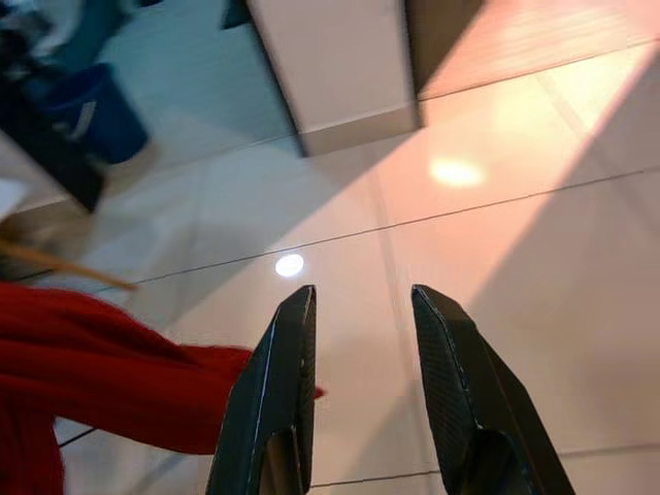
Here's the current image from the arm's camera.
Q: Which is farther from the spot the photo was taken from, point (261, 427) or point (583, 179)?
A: Point (583, 179)
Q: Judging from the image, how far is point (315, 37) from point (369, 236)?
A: 485 mm
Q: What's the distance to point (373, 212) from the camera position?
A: 1043 mm
